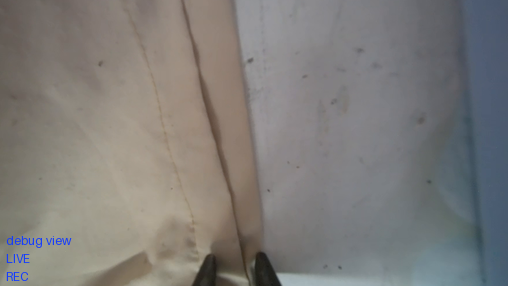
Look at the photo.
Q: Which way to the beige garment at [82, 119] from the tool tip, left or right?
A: Left.
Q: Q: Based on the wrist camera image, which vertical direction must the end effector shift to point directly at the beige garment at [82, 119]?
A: Up.
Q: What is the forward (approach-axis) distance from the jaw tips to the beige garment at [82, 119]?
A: 21mm.
